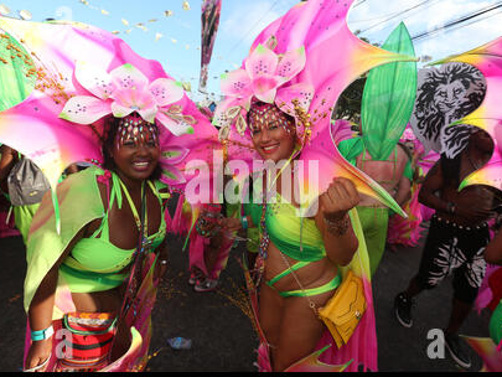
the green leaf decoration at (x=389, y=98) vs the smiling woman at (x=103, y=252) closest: smiling woman
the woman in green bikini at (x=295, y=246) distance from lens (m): 0.983
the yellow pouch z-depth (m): 0.943
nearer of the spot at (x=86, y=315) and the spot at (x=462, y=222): spot at (x=86, y=315)
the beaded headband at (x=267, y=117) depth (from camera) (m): 0.950
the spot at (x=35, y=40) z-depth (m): 0.789
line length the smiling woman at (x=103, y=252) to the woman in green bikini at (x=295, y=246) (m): 0.551
